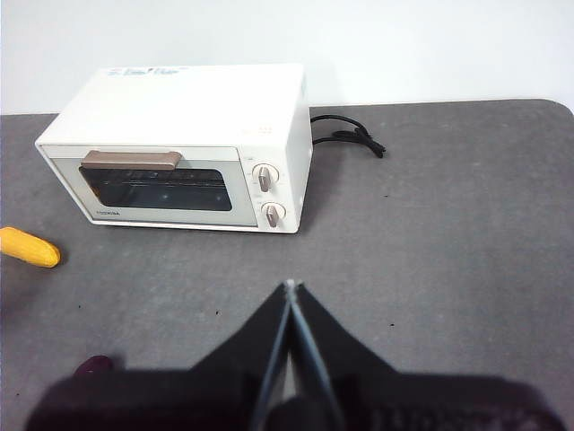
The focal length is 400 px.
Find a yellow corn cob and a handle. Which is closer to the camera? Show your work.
Yellow corn cob: at (19, 244), depth: about 64.7 cm
Handle: at (96, 159), depth: about 54.6 cm
Compare the depths: 54.6 < 64.7
Answer: handle
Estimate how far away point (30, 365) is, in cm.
55.3
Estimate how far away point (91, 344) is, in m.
0.568
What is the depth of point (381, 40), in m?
0.796
